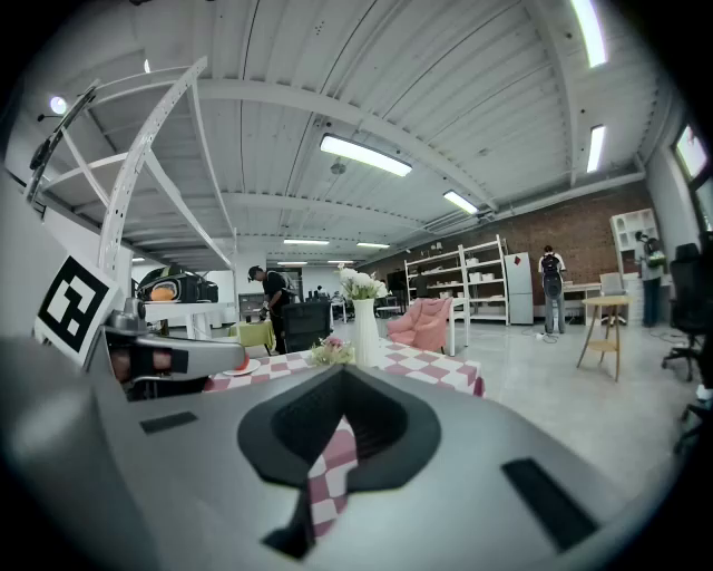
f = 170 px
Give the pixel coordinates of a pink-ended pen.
I don't see a pink-ended pen.
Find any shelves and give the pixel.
474,279
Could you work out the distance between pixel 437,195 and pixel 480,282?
Looks like 2.3 m.
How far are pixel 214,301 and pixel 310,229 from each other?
Around 3.4 m, point to point.
